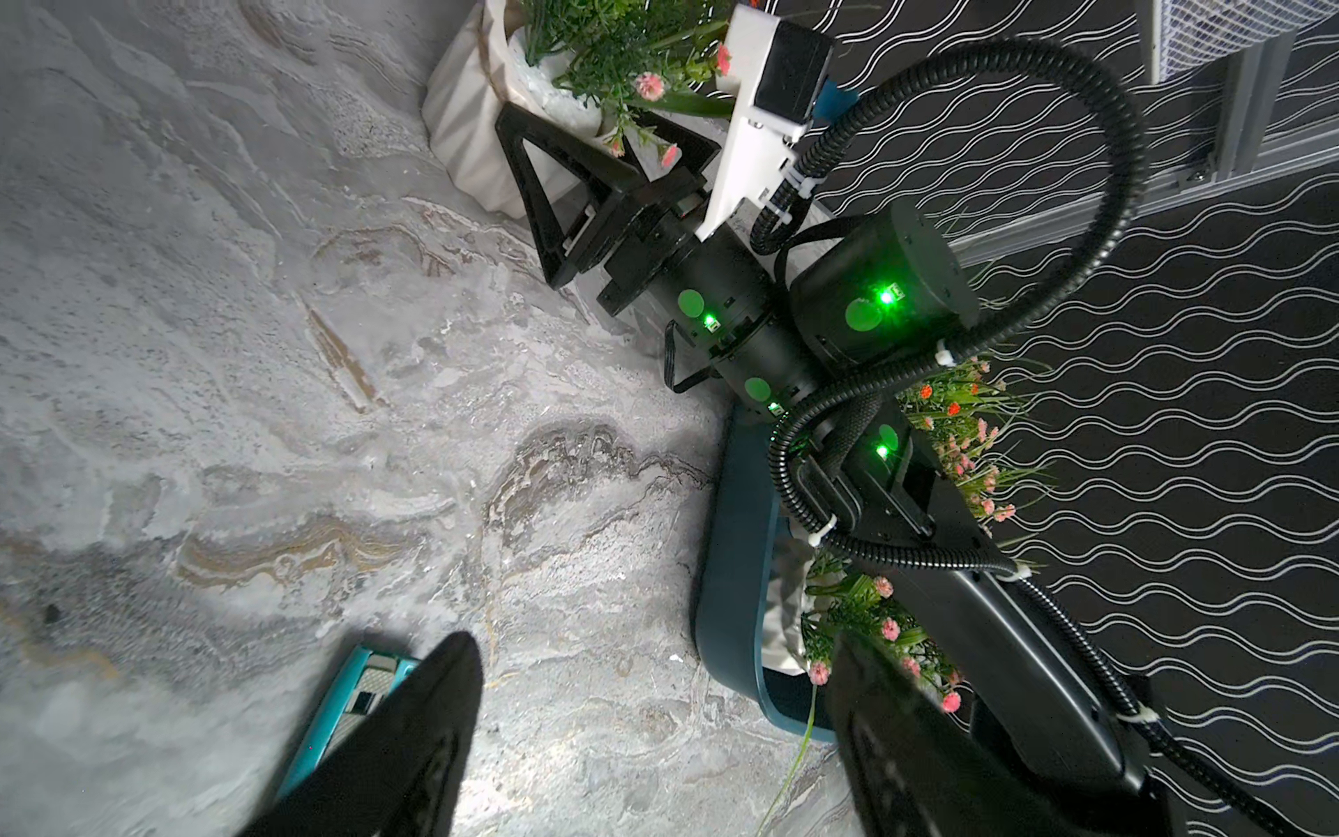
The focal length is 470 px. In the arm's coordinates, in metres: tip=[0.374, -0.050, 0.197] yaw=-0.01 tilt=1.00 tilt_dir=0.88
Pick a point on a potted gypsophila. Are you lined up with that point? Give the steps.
Potted gypsophila: at (588, 62)
Spot straight below the gripper: (385, 581)
Error right in the picture ≈ 0.032 m
Error up in the picture ≈ 0.229 m
Picture right, in the arm's axes = (cos(yaw), sin(yaw)) = (cos(-0.01), sin(-0.01)) = (1.000, -0.010)
Picture up, in the arm's axes = (-sin(yaw), cos(yaw)) = (0.010, 1.000)
Move = error right * picture right + error up * picture up = 0.032 * (1.000, -0.010) + 0.229 * (0.010, 1.000) = (0.034, 0.229) m
Target = tip + move = (0.374, -0.050) + (0.034, 0.229) = (0.408, 0.179) m
Distance to move = sqrt(0.034^2 + 0.229^2) = 0.232 m
Lined up (within 0.02 m)? 0.232 >= 0.02, so no
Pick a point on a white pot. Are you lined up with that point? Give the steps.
White pot: at (481, 77)
Spot straight below the gripper: (385, 581)
Error right in the picture ≈ -0.006 m, after correcting for the viewing angle (in raw pixels, the point is right of the landing spot)
Error up in the picture ≈ 0.215 m
Picture right, in the arm's axes = (cos(yaw), sin(yaw)) = (cos(-0.01), sin(-0.01)) = (1.000, -0.010)
Picture up, in the arm's axes = (-sin(yaw), cos(yaw)) = (0.010, 1.000)
Move = error right * picture right + error up * picture up = -0.006 * (1.000, -0.010) + 0.215 * (0.010, 1.000) = (-0.004, 0.215) m
Target = tip + move = (0.374, -0.050) + (-0.004, 0.215) = (0.370, 0.165) m
Distance to move = sqrt((-0.004)^2 + 0.215^2) = 0.215 m
Lined up (within 0.02 m)? 0.215 >= 0.02, so no
